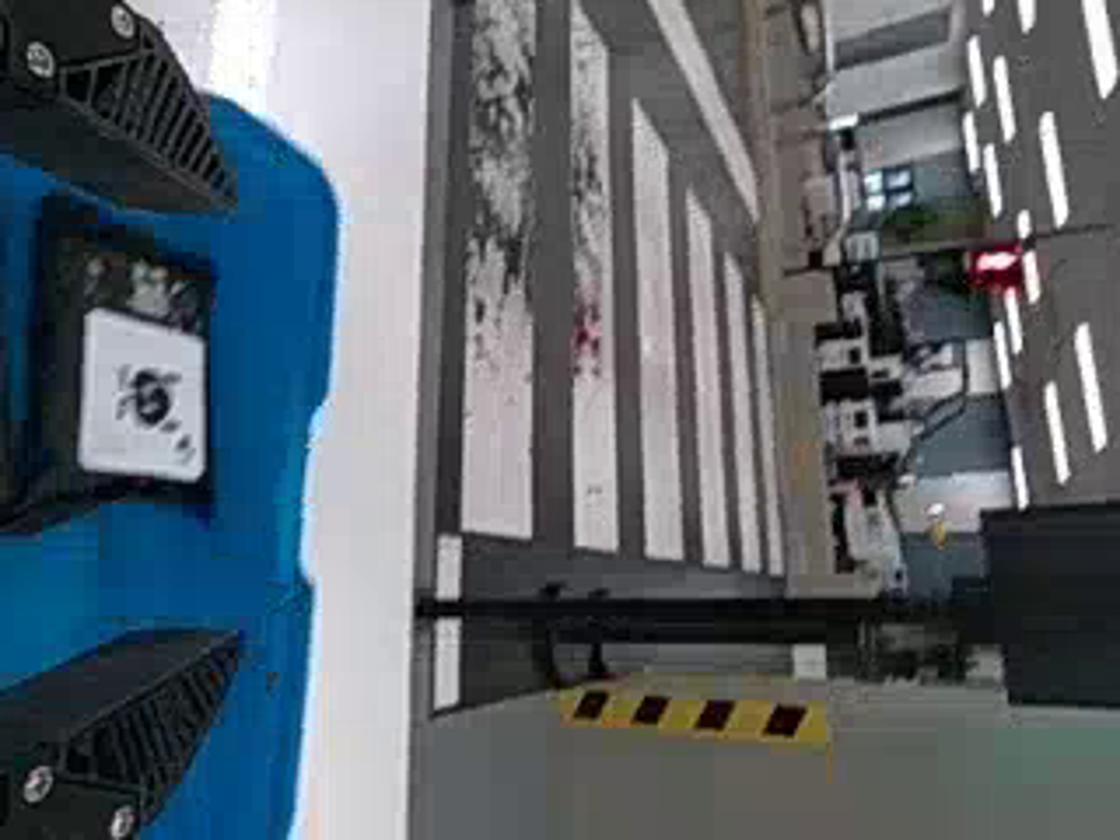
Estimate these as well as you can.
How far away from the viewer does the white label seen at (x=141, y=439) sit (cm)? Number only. 31.8
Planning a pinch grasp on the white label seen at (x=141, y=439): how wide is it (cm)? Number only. 5.2
